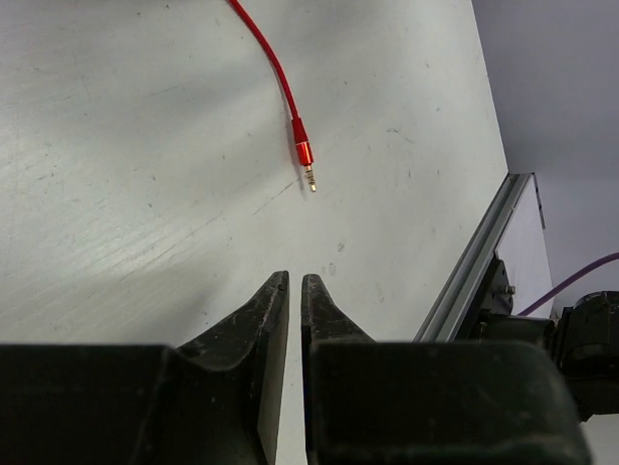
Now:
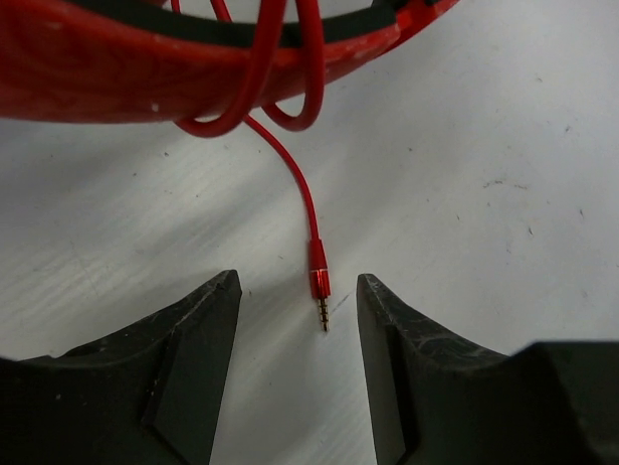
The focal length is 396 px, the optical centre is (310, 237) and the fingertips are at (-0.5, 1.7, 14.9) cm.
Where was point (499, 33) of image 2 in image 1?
[410, 18]
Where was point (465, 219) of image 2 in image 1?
[373, 151]
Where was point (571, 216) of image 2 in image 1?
[433, 173]
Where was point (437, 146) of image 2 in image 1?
[363, 87]
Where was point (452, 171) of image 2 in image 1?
[370, 111]
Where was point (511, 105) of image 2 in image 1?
[410, 76]
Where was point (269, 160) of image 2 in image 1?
[252, 49]
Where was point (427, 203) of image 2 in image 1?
[352, 129]
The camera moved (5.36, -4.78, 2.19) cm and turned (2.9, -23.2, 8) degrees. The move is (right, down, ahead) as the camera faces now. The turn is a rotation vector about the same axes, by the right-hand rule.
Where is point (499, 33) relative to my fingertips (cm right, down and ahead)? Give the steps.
In image 1: (410, 18)
Lens distortion: small
Corrected for the turn = (410, 18) rotated by (-2.9, 23.2, -8) degrees = (566, -21)
Disparity in x = 566 - 499 = 67 px
Pixels from centre = 566 - 310 = 256 px
Depth = (focal length · move right - pixels from centre · move ahead) / disparity = (396 · 5.36 - 256 · 2.19) / 67 = (2122.56 - 560.64) / 67 = 1561.92 / 67 = 23.3 cm
Right of the camera ≈ 11.3 cm
Down from the camera ≈ -12.1 cm
Offset = (right, down, depth) - fingertips = (11.3, -12.1, 23.3) - (-0.5, 1.7, 14.9) = (11.8, -13.8, 8.4) cm
Between the fingers? no
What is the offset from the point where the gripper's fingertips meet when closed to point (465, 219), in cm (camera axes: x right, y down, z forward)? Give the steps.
In image 1: (373, 151)
Lens distortion: small
Corrected for the turn = (373, 151) rotated by (-2.9, 23.2, -8) degrees = (543, 139)
Disparity in y = 139 - 219 = -80 px
Pixels from centre = 139 - 237 = -98 px
Depth = (focal length · move down - pixels from centre · move ahead) / disparity = (396 · (-4.78) - (-98) · 2.19) / (-80) = (-1892.88 - (-214.62)) / (-80) = -1678.26 / (-80) = 21.0 cm
Right of the camera = (x - centre x) · depth / focal length = (465 - 310) · 21.0 / 396 = 8.2 cm
Down from the camera = (y - centre y) · depth / focal length = (219 - 237) · 21.0 / 396 = -1.0 cm
Offset = (right, down, depth) - fingertips = (8.2, -1.0, 21.0) - (-0.5, 1.7, 14.9) = (8.7, -2.7, 6.1) cm
Between the fingers? no
